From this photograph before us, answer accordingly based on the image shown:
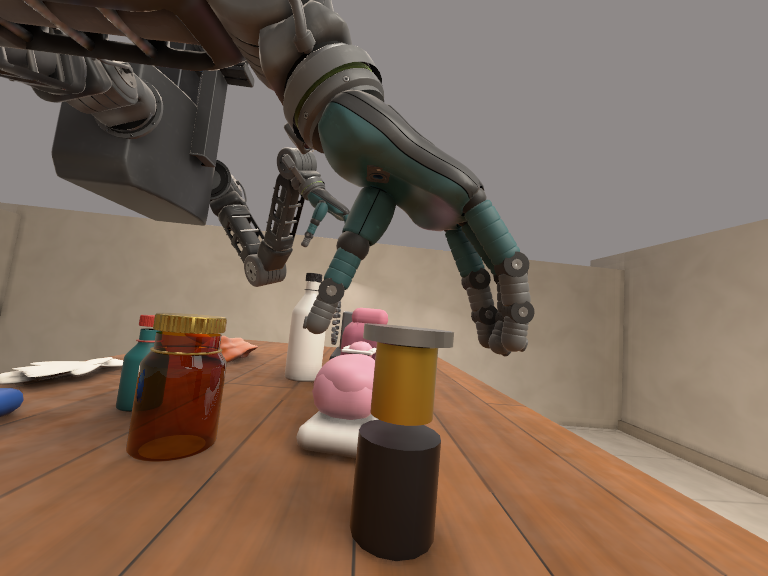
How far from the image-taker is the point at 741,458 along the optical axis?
2.223 meters

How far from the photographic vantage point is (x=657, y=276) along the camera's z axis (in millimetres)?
3000

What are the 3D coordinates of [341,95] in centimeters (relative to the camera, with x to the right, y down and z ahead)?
(-2.3, -10.6, 16.9)

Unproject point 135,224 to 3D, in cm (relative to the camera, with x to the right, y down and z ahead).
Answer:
(-246.7, -63.1, 306.0)

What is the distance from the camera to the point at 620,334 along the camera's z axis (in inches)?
130.79

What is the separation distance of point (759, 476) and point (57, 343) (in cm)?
577.3

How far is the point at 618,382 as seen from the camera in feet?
10.744

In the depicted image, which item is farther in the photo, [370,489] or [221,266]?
[221,266]

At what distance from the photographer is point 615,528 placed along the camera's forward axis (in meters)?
0.277

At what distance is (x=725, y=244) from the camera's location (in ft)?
8.055

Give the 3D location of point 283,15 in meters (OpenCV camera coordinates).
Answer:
(-0.055, -0.149, 0.169)

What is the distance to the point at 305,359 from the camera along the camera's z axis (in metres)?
0.718

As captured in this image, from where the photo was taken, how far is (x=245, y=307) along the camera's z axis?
10.064 ft

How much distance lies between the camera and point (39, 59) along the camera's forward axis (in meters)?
0.394

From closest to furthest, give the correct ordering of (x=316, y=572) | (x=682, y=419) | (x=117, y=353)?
(x=316, y=572) < (x=682, y=419) < (x=117, y=353)

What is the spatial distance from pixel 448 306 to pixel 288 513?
3053 mm

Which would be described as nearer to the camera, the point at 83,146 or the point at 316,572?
the point at 316,572

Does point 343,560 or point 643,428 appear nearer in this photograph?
point 343,560

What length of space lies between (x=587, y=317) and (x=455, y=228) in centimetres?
378.1

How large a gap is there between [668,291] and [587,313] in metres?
0.684

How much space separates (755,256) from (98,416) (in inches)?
143.06

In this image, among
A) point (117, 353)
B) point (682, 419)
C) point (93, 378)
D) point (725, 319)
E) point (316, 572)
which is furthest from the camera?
point (117, 353)

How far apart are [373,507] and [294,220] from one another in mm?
747
